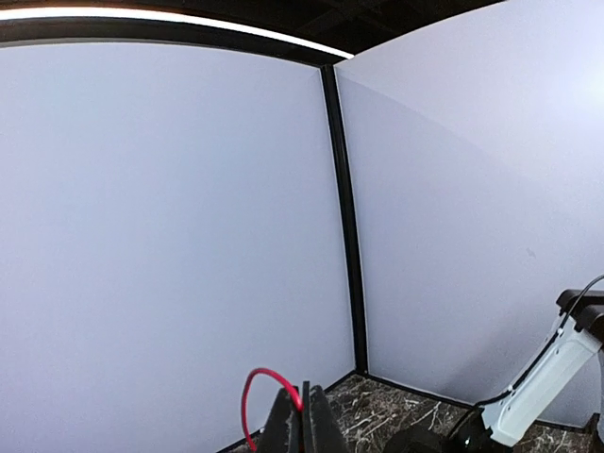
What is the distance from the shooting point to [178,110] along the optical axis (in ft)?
2.004

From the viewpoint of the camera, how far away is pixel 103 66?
495mm

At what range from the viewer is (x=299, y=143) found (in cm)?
82.8

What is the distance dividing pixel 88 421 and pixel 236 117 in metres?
0.728

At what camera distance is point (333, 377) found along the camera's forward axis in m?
0.919

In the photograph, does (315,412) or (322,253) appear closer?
(315,412)

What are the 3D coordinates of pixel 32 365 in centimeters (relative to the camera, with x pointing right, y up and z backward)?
(-47.2, -24.8, -41.4)

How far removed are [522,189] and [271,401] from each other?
782mm

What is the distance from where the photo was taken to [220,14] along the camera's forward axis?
213.8cm

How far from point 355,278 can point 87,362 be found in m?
0.738

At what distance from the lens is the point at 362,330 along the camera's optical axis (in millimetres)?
965

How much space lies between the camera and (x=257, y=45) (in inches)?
102.88

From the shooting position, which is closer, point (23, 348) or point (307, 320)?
point (23, 348)

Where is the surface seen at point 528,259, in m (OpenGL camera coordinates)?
(0.502, -0.066, -0.568)

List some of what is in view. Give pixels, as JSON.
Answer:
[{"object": "red cable", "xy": [244, 401]}]

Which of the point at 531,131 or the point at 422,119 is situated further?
the point at 422,119

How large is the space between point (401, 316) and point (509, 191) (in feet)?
1.489

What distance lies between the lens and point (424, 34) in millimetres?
645
